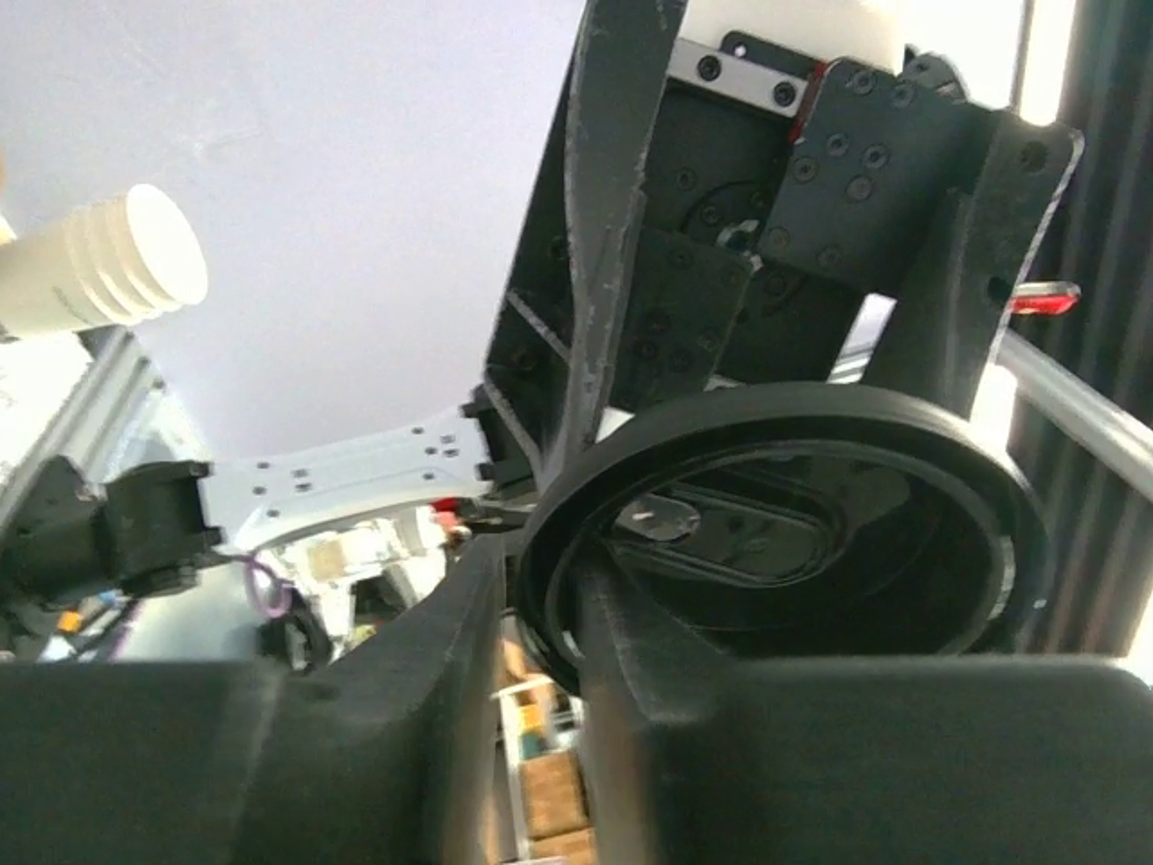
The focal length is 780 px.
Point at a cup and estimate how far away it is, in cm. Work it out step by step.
Pixel: (107, 269)
Edge pixels: (51, 223), (88, 329)
Size in the image = sqrt((88 - 51)^2 + (329 - 223)^2) = 112 px
Real size ≈ 7.5 cm
Depth = focal length * real size / size in the image = 780 * 7.5 / 112 = 52.2 cm
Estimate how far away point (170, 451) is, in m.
0.805
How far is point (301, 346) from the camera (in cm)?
84.1
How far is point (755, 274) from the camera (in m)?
0.217
